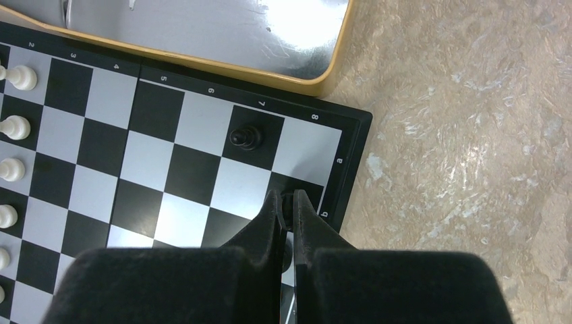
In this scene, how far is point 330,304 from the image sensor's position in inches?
1.23

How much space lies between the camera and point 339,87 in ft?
0.577

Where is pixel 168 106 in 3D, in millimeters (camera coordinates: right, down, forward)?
(-74, -37, 177)

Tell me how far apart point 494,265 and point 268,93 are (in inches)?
6.53

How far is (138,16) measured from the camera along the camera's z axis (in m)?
0.189

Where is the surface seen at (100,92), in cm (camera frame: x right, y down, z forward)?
(-12.1, -4.7, 18.3)

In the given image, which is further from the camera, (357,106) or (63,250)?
(63,250)

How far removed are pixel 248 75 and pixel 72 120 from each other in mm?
131

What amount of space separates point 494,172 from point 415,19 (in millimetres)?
98

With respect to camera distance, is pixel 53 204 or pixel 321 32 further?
pixel 53 204

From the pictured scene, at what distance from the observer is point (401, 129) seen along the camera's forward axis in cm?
17.2

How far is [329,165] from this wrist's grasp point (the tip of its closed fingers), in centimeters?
3.2

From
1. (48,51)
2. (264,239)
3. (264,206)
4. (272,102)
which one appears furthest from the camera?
(48,51)

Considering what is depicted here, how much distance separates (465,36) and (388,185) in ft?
0.309

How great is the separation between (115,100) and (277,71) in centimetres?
10.4

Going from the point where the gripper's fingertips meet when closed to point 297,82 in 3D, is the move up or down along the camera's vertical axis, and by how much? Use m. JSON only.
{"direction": "up", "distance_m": 0.053}

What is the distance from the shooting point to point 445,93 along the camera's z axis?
167 mm

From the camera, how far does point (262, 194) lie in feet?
0.564

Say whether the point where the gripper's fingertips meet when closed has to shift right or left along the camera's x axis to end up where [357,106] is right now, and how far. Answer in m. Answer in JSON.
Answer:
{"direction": "right", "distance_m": 0.041}

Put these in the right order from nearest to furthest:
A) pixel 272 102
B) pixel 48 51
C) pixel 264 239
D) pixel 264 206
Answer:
pixel 264 239
pixel 264 206
pixel 272 102
pixel 48 51

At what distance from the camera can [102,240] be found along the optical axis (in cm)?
19.2

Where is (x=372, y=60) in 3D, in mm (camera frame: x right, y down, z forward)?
(47, -63, 171)

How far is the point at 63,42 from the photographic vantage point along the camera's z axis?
185 mm

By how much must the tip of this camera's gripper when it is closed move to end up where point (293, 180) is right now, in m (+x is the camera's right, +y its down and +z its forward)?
(0.002, -0.007, 0.019)

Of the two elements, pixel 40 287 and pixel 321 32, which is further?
pixel 40 287

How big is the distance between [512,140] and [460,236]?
62mm

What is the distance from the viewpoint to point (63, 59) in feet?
0.609
